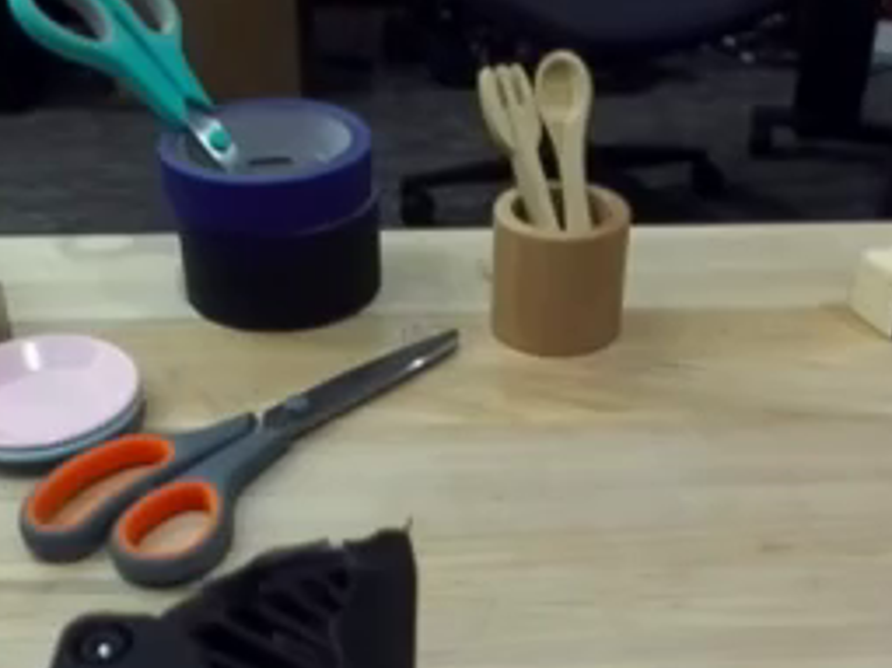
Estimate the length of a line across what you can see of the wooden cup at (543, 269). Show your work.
Physical span ≈ 5.6 cm
Endpoints: (496, 268), (625, 272)
Span in the image = √((625 − 496)² + (272 − 268)²) = 129 px
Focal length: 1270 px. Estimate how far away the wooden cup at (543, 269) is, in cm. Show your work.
Depth = focal length × physical span ÷ span in the image = 1270 × 5.6 ÷ 129 = 55.1 cm
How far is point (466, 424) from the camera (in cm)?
52.0
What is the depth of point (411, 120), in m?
3.067
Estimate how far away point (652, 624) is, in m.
0.426
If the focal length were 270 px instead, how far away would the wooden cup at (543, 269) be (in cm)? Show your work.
Depth = focal length × physical span ÷ span in the image = 270 × 5.6 ÷ 129 = 11.7 cm
